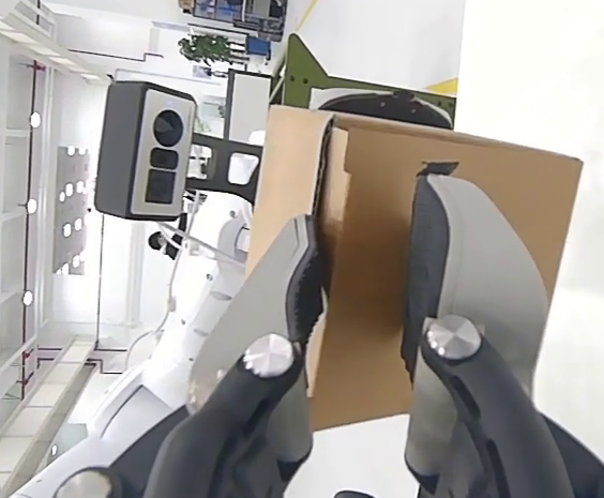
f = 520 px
extra depth of the spot at (428, 26) over the spot at (96, 433)	1.45 metres.
the spot at (171, 187) distance to camera	0.27 metres.
farther target (the spot at (334, 232), the spot at (379, 15))	The spot at (379, 15).
sensor-to-spot at (10, 220) distance	6.18 metres.
the spot at (379, 405) distance from lens	0.14 metres.
